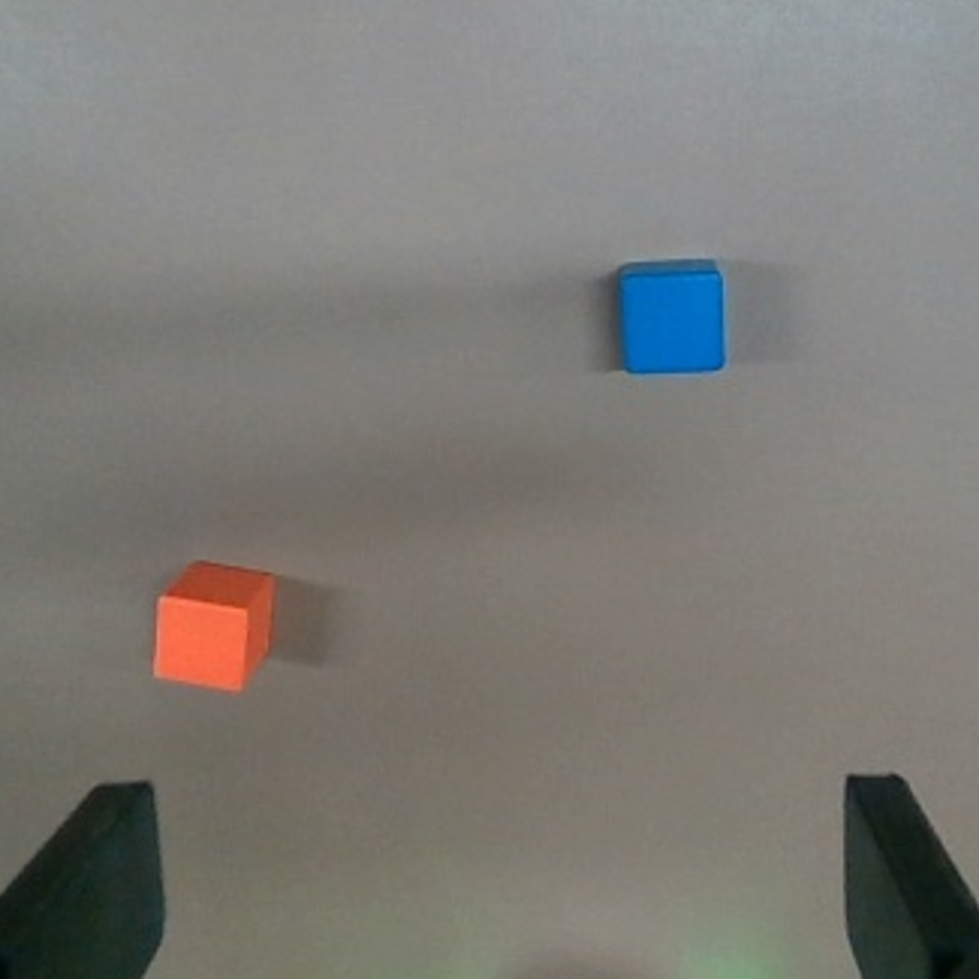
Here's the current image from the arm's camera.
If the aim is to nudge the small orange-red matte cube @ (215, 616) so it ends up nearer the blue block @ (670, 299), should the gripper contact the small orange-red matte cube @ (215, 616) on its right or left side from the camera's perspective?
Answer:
left
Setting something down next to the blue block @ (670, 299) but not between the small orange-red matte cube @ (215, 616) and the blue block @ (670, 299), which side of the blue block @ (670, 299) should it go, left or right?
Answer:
right
